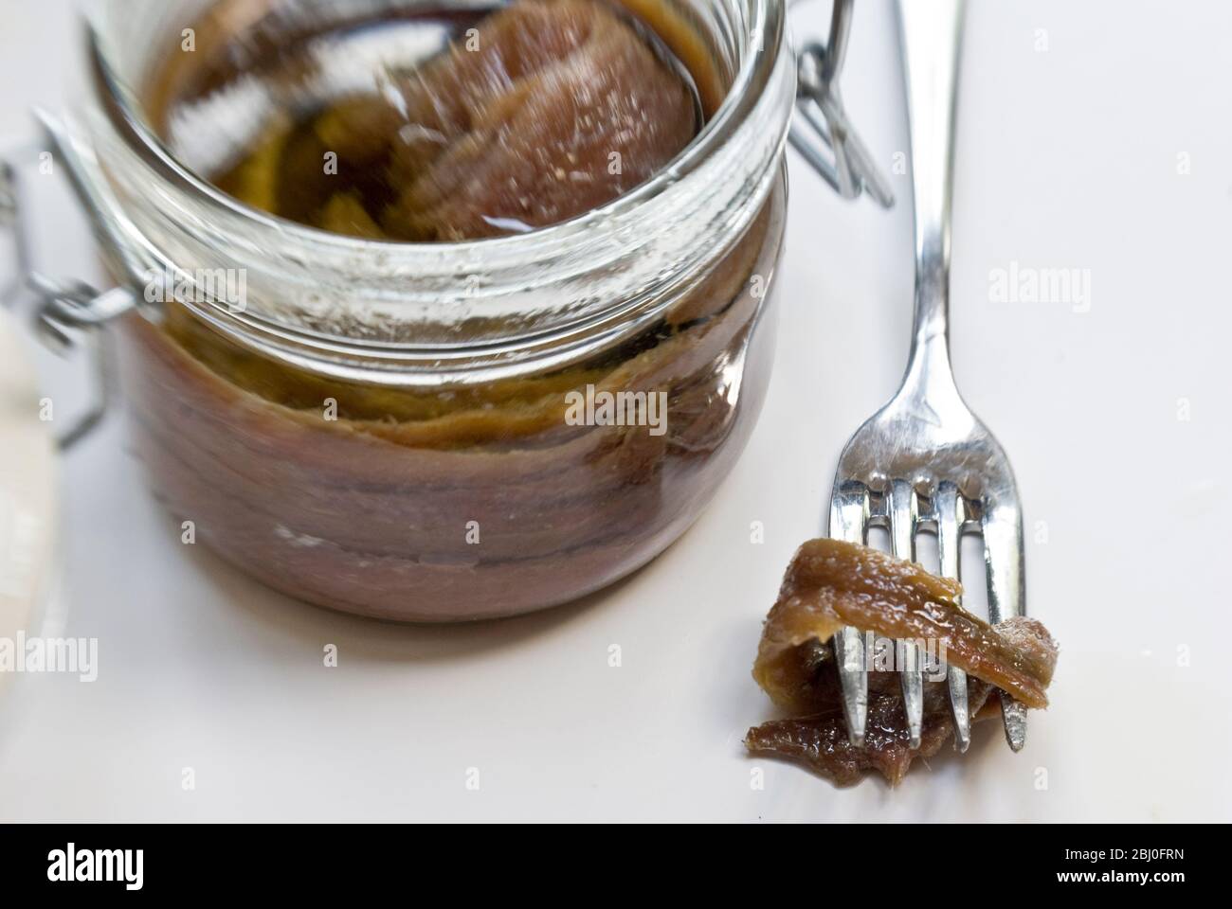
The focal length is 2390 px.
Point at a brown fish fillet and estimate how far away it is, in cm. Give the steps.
Pixel: (886, 614)
Edges: (752, 668), (1056, 648)
Size in pixels = √((1056 − 752)² + (668 − 648)²) = 305 px
True size ≈ 3.4 cm
Distance from the camera = focal length × true size / size in pixels = 2390 × 3.4 / 305 = 26.6 cm
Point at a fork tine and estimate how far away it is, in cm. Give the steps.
Pixel: (907, 647)
Edges: (899, 479), (914, 745)
Size in pixels = √((914 − 899)² + (745 − 479)²) = 266 px
True size ≈ 3.2 cm
Distance from the camera = focal length × true size / size in pixels = 2390 × 3.2 / 266 = 28.8 cm
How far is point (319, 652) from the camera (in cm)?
27.9
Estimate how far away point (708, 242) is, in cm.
24.9
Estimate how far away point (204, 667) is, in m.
0.278
